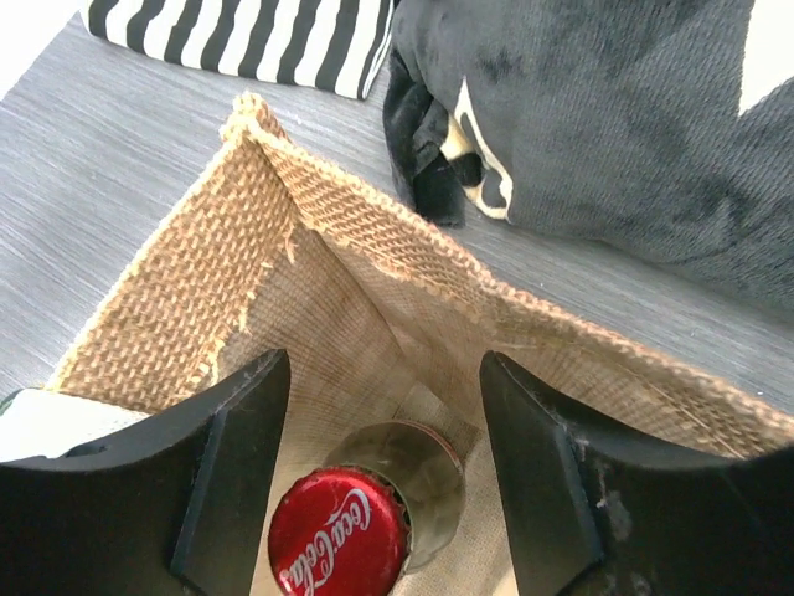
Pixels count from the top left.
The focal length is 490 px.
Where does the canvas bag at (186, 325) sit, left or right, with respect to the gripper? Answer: left
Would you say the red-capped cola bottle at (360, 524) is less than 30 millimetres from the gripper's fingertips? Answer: no
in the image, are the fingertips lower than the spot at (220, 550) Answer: no
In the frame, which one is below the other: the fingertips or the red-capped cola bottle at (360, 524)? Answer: the red-capped cola bottle at (360, 524)
